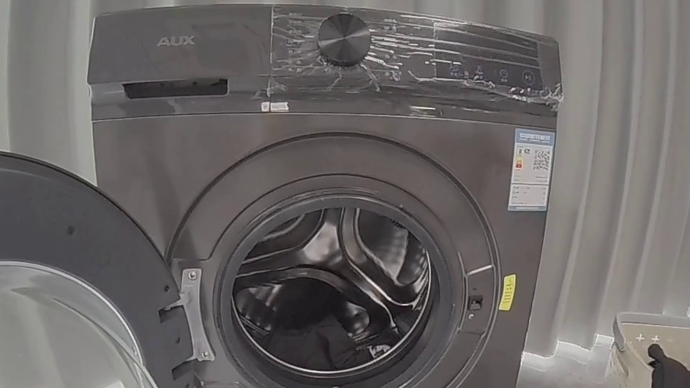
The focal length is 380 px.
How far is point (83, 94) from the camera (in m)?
0.67
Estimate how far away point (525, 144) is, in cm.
47.4
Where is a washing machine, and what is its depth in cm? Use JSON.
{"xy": [340, 180], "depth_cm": 44.9}
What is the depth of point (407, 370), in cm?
54.5
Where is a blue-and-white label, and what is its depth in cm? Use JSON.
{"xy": [530, 176], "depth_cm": 48.8}
